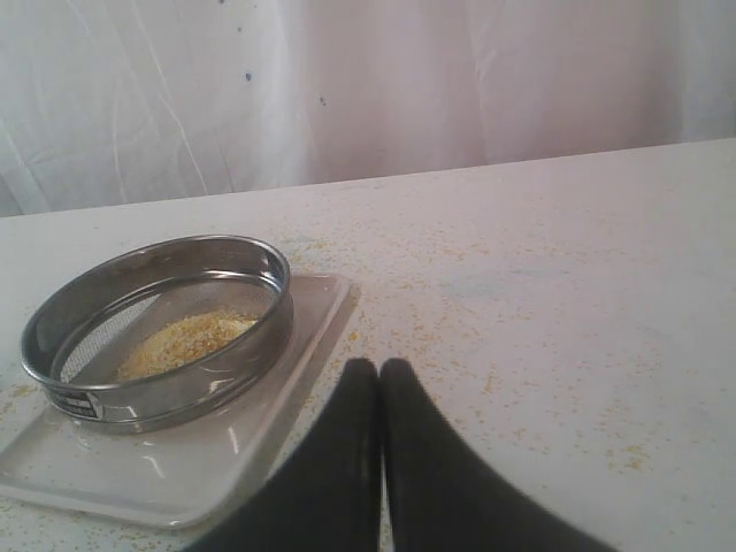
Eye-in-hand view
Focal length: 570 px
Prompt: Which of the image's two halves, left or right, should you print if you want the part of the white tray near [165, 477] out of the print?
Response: right

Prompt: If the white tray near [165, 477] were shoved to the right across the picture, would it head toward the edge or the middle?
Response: the middle

